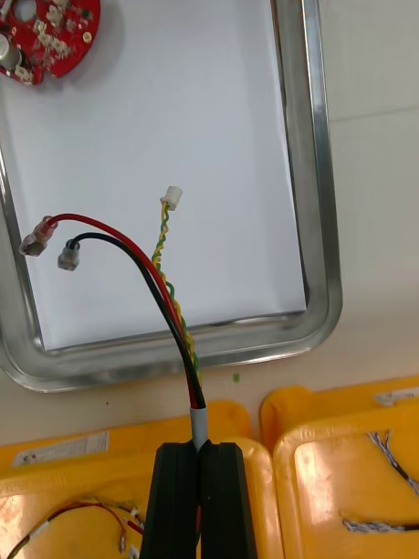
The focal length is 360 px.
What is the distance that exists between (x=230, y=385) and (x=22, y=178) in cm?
23.3

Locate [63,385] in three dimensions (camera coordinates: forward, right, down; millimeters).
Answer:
(263, -108, 79)

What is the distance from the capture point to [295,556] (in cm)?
26.4

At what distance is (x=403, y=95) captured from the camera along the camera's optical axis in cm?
27.6

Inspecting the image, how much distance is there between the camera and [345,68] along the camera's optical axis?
0.270 meters

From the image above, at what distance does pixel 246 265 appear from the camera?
28.7 centimetres

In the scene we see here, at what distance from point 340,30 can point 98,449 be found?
1.181 feet

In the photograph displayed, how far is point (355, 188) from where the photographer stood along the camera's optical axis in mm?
286

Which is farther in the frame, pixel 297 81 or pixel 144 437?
pixel 144 437

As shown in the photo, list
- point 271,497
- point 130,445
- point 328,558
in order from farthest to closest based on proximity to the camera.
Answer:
point 328,558 > point 130,445 > point 271,497

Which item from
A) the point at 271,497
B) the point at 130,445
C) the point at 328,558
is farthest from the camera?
the point at 328,558

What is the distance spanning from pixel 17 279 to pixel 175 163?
15.0 centimetres

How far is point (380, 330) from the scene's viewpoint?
1.012 ft

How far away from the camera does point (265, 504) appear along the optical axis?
0.252 meters

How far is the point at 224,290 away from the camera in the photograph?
0.289 metres

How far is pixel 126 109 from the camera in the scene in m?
0.261

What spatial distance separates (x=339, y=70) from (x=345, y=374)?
244 mm

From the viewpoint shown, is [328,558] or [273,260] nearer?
[273,260]

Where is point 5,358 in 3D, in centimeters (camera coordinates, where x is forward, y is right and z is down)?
(25.6, -14.9, 5.7)

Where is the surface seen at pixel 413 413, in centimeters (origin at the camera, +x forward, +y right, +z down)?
(24.8, 13.9, 9.2)

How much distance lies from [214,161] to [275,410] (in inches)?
8.12

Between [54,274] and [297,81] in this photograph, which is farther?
[54,274]

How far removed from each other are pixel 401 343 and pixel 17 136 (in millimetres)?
349
